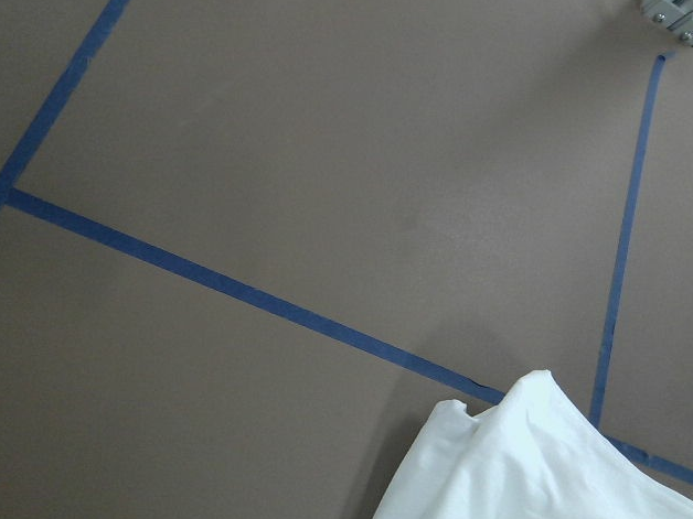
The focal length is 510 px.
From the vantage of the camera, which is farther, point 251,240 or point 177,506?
point 251,240

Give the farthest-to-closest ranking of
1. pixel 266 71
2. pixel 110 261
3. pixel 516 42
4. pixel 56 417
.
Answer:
pixel 516 42 → pixel 266 71 → pixel 110 261 → pixel 56 417

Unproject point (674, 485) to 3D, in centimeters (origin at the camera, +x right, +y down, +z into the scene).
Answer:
(24.0, 16.5, 37.0)

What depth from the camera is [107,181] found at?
11.38 inches

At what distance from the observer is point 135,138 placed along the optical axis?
0.298m

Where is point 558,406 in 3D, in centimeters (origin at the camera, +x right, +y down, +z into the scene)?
(13.8, 9.5, 33.1)

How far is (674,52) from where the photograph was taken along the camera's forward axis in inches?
18.35

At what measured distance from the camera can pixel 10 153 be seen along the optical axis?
0.276 meters

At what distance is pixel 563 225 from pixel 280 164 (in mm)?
216

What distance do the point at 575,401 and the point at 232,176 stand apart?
0.277 meters

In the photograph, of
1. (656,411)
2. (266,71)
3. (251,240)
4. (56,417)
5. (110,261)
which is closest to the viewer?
(56,417)

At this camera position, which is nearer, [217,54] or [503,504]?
[503,504]

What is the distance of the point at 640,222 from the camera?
0.411 metres

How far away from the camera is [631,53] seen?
448 millimetres

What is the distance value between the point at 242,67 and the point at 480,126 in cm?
17.4

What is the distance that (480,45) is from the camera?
0.395 metres

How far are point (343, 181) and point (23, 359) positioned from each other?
8.07 inches

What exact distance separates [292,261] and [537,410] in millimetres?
181

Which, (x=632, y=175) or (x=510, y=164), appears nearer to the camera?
(x=510, y=164)

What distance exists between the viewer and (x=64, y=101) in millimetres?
290

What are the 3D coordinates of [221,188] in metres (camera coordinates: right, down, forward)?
(-0.075, -0.042, 0.308)

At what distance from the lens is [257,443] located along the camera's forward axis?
11.22 inches

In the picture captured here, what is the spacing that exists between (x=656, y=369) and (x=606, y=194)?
0.139 m
